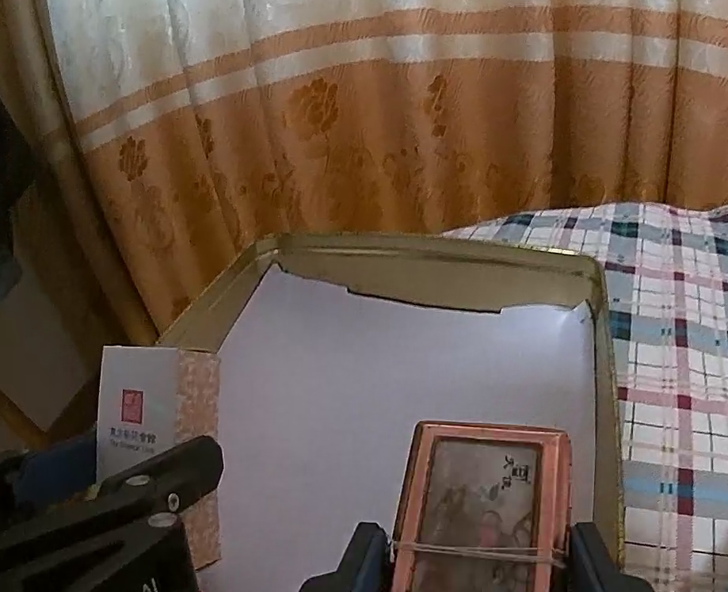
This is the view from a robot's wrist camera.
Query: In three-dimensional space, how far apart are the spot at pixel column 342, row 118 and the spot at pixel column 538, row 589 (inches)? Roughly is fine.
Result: roughly 26 in
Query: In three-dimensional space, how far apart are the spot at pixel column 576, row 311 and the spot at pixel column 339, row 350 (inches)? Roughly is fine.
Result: roughly 5 in
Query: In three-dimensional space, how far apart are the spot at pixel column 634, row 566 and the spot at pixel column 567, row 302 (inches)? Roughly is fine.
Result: roughly 6 in
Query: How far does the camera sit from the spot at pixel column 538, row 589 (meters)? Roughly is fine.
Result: It's about 0.09 m away.
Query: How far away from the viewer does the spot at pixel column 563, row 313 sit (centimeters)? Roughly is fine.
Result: Maybe 25 cm.
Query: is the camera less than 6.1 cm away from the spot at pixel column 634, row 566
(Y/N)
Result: N
